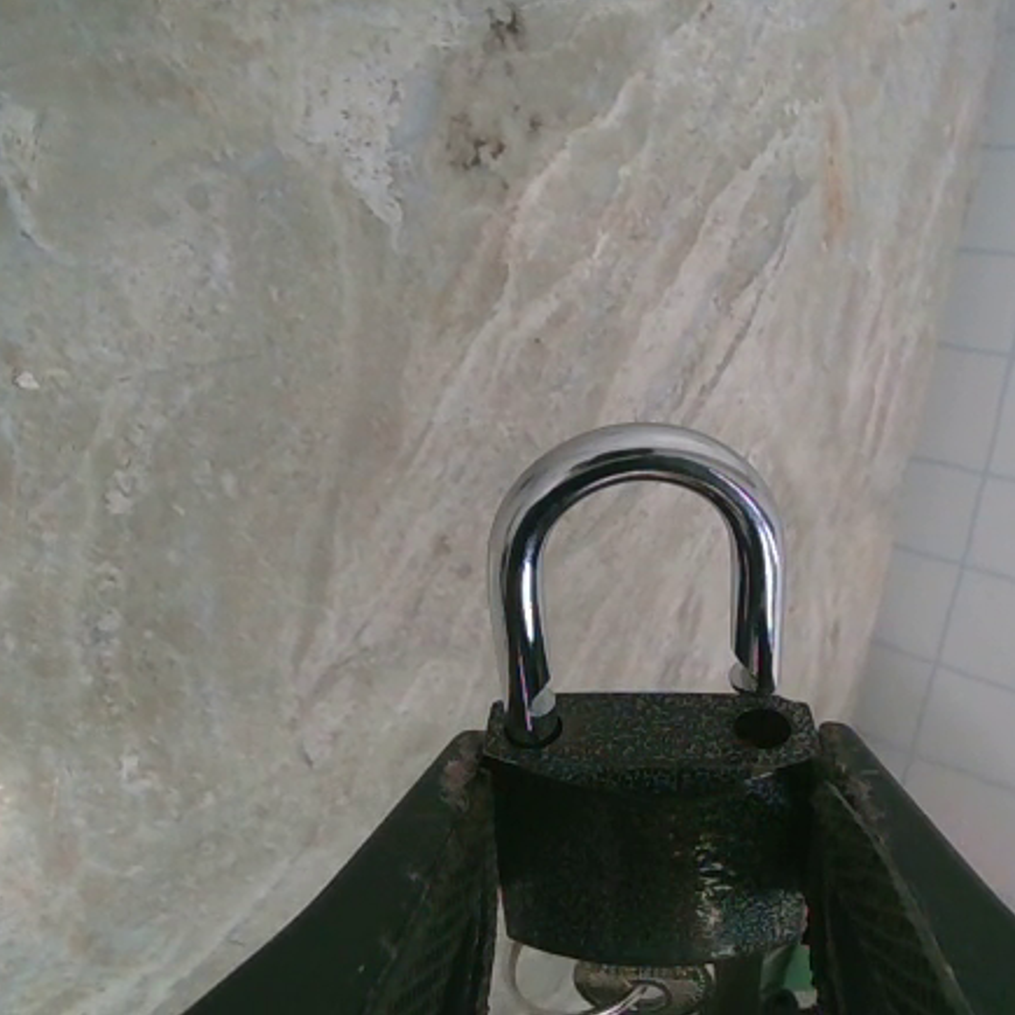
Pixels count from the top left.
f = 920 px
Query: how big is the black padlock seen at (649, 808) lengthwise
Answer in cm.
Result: I make the black padlock seen at (649, 808) about 5 centimetres.
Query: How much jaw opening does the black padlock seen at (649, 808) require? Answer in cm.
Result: Best guess: 3 centimetres.
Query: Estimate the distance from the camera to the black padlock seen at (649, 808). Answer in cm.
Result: About 9 centimetres.
